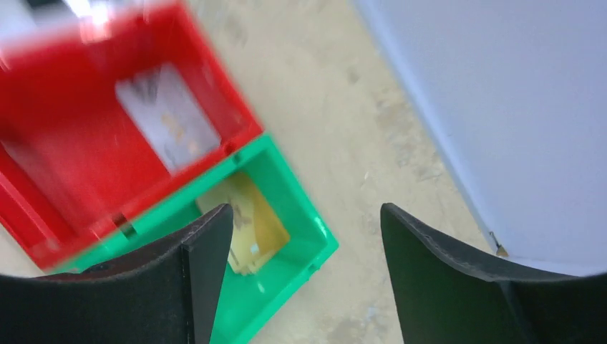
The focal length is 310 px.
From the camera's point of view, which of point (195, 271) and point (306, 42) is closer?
point (195, 271)

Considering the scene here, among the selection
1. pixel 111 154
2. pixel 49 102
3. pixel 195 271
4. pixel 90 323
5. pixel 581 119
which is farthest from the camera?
pixel 581 119

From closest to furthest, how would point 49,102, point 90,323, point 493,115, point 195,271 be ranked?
point 90,323 < point 195,271 < point 49,102 < point 493,115

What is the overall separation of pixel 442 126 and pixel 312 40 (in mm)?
237

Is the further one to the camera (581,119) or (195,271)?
(581,119)

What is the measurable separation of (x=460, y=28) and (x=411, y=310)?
40.8 centimetres

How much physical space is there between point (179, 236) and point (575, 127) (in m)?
0.469

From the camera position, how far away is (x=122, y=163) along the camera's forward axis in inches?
10.63

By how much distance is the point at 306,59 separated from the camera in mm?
373

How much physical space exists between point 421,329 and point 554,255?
57.6 centimetres

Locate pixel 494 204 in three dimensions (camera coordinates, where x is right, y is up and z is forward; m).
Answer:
(0.308, -0.045, 0.512)

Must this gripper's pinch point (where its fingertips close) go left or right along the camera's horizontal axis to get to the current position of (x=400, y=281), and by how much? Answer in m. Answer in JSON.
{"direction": "right", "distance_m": 0.036}

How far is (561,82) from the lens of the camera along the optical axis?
357 millimetres

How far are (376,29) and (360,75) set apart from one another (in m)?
0.082

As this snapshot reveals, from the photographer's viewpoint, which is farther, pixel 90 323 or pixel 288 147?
pixel 288 147

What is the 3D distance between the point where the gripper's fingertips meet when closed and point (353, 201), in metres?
0.237

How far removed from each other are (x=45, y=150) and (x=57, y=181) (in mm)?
26

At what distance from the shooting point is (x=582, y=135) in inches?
14.85

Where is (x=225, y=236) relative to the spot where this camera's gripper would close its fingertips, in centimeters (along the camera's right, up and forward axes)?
(-3.5, -1.0, -1.6)

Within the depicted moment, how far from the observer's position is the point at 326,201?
361 mm

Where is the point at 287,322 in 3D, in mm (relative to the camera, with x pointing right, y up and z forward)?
(-23, -151, 323)

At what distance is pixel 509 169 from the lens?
1.571 ft

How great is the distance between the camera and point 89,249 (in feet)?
0.629

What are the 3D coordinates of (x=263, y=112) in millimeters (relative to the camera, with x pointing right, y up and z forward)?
(-51, 70, 339)

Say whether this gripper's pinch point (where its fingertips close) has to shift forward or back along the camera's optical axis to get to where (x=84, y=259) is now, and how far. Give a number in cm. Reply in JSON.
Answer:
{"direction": "forward", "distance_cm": 3.8}

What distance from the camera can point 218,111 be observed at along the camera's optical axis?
26.8cm

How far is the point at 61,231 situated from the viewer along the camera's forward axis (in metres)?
0.220
